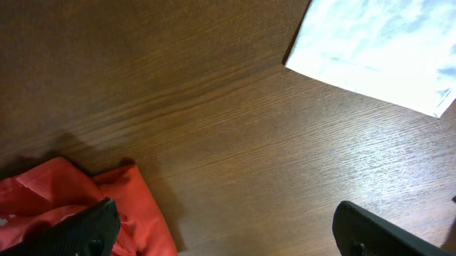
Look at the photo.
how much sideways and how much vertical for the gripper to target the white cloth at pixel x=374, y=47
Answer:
Just 6 in right and 2 in up.
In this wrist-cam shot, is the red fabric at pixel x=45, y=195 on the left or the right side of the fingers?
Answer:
From what I can see, left.
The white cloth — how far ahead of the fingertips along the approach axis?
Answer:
Approx. 7 in.
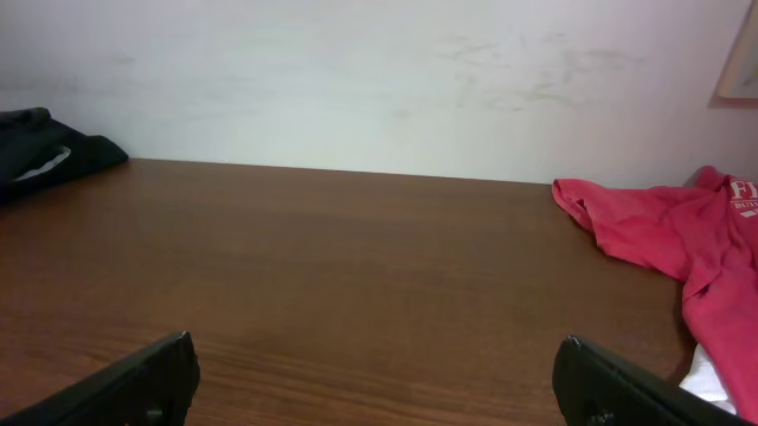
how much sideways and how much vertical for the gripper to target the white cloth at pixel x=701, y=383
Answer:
Just 9 in right and 6 in down.
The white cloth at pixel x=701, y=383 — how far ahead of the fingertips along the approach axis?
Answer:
Approx. 5 in.
